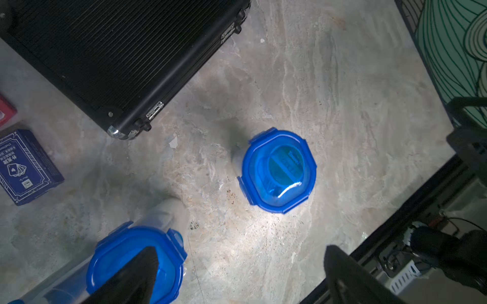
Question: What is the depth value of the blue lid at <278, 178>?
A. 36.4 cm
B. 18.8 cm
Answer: B

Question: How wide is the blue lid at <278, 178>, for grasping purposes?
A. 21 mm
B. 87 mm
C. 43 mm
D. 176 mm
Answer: B

